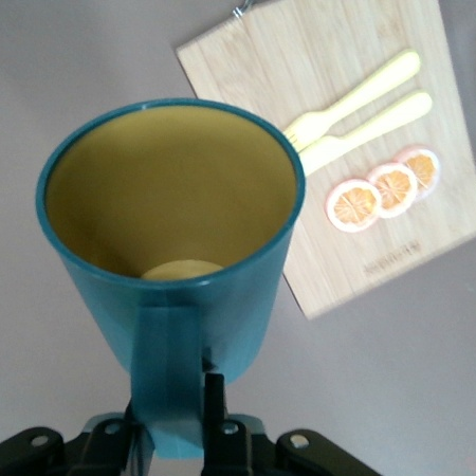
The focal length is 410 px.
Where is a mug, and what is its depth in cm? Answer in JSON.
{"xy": [168, 201], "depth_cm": 17.6}
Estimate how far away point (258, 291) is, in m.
0.126
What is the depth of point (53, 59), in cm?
37.5
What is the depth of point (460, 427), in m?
0.636
